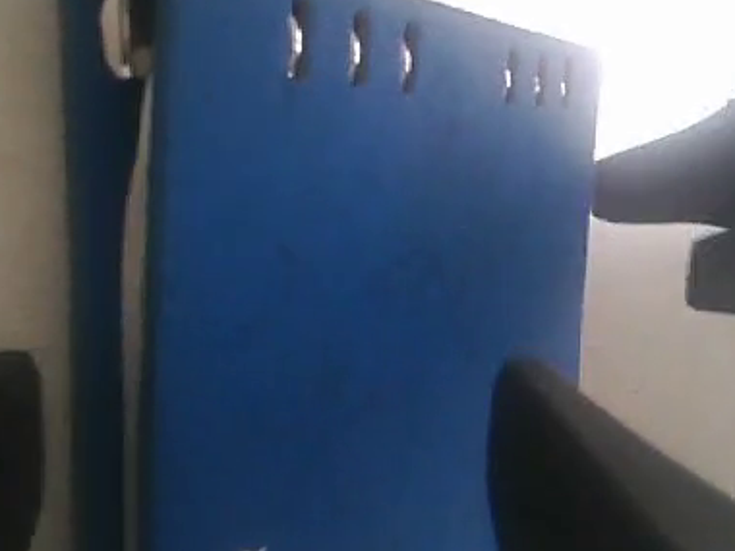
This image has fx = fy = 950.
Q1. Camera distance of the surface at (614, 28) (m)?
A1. About 0.38m.

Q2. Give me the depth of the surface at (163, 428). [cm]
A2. About 13cm.

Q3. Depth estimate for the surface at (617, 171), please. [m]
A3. About 0.31m.

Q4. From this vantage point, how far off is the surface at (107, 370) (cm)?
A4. About 14cm.

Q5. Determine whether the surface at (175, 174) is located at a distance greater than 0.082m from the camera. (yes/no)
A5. Yes.

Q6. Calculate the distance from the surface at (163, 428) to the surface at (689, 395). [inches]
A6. About 17in.

